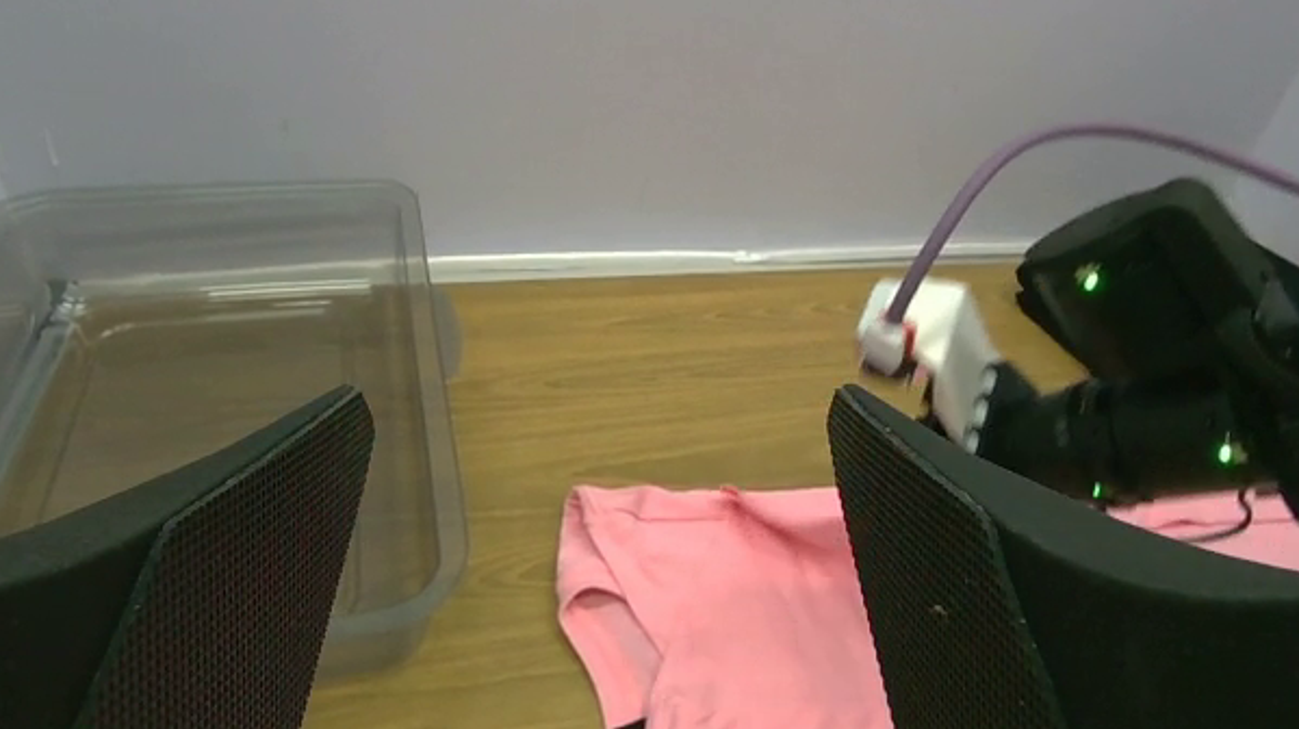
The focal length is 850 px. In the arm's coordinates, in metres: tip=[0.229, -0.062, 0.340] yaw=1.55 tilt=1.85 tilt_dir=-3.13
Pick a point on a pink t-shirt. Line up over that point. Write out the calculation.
Pink t-shirt: at (714, 615)
Where the gripper would land: below the picture
Offset right in the picture ≈ 0.086 m
Offset up in the picture ≈ 0.189 m
Picture right, in the arm's axes = (cos(yaw), sin(yaw)) = (cos(1.55), sin(1.55)) = (0.021, 1.000)
Picture up, in the arm's axes = (-sin(yaw), cos(yaw)) = (-1.000, 0.021)
Move = offset right * picture right + offset up * picture up = 0.086 * (0.021, 1.000) + 0.189 * (-1.000, 0.021) = (-0.187, 0.090) m
Target = tip + move = (0.229, -0.062) + (-0.187, 0.090) = (0.042, 0.028) m
Length of the move = sqrt((-0.187)^2 + 0.090^2) = 0.208 m
Already lined up (within 0.02 m)? 0.208 >= 0.02, so no
